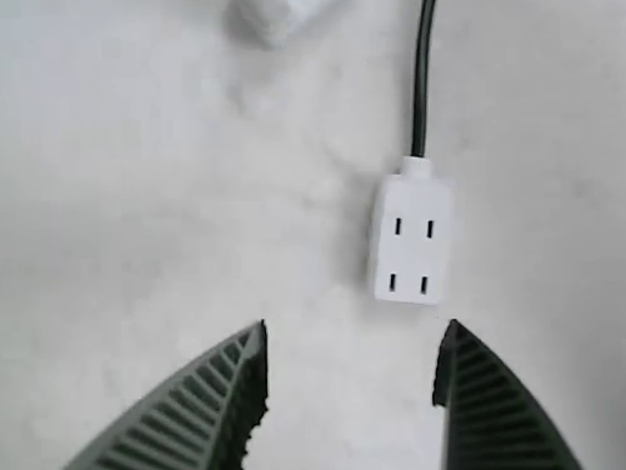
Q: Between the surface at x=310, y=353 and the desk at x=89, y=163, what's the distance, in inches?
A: About 4.9 inches, straight-line.
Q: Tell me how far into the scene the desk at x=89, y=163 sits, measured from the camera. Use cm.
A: The depth is 23.3 centimeters.
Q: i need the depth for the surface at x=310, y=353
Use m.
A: About 0.250 meters from the camera.
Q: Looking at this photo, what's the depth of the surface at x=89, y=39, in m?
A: Roughly 0.220 meters.
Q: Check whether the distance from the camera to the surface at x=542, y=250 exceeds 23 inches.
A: No.
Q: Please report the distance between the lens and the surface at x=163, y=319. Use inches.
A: 9.8 inches or so.
